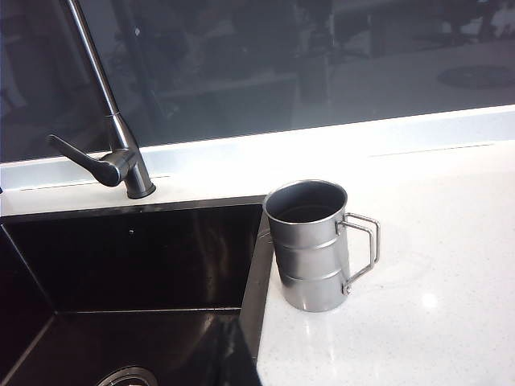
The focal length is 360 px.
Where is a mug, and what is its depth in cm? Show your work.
Position in the image: (304, 211)
Opposite edges: (312, 180), (341, 302)
Span in pixels = √((341 − 312)² + (302 − 180)²) = 125 px
Real span ≈ 11.9 cm
Distance = focal length × real span / span in pixels = 360 × 11.9 / 125 = 34.3 cm
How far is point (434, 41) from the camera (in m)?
0.53
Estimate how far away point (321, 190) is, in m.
0.35
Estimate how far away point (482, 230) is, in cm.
40.6
